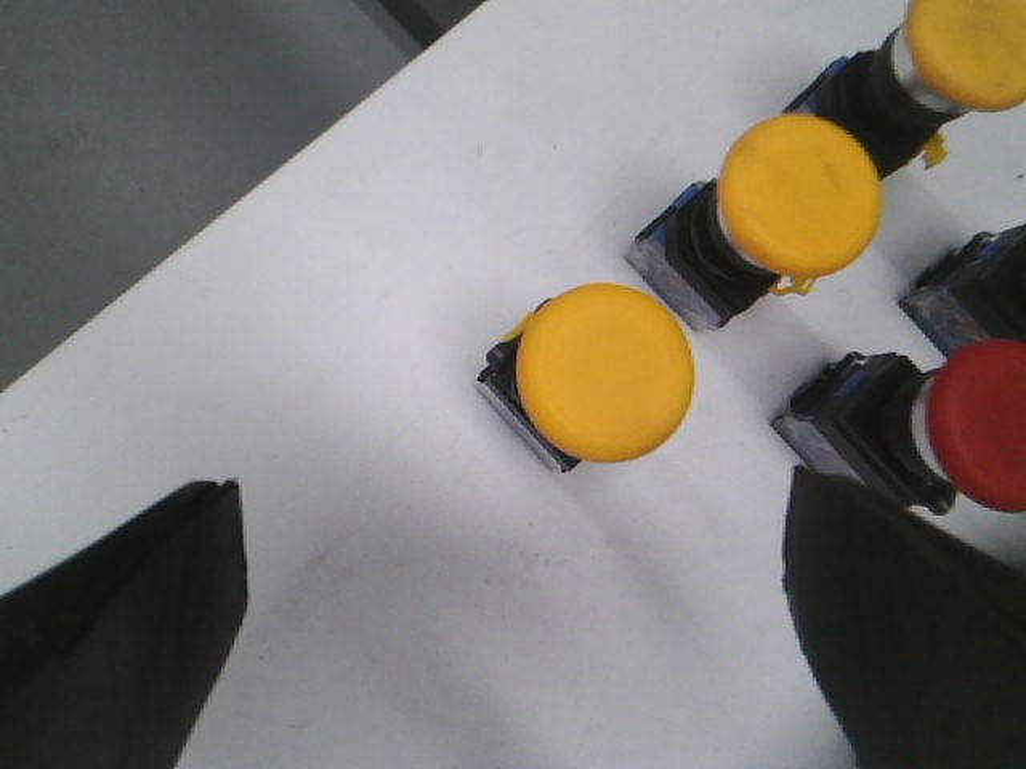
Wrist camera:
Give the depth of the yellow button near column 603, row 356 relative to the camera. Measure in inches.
Roughly 6.5 inches from the viewpoint.
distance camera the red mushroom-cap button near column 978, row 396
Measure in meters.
0.174 meters.
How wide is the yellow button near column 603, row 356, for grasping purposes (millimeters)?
Close to 38 millimeters.
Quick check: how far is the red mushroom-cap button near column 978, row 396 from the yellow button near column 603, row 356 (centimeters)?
Roughly 8.4 centimeters.
